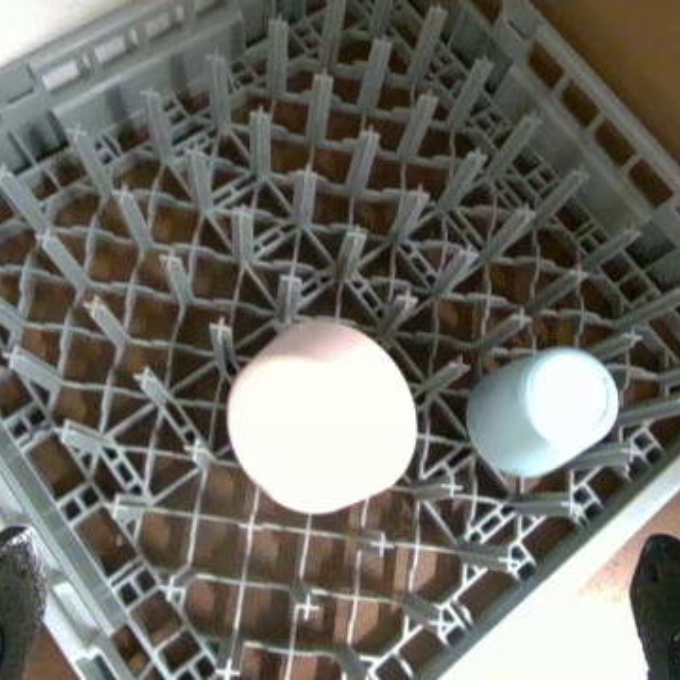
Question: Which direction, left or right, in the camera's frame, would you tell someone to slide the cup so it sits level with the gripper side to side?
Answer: Left

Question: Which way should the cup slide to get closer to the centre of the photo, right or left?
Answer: Left

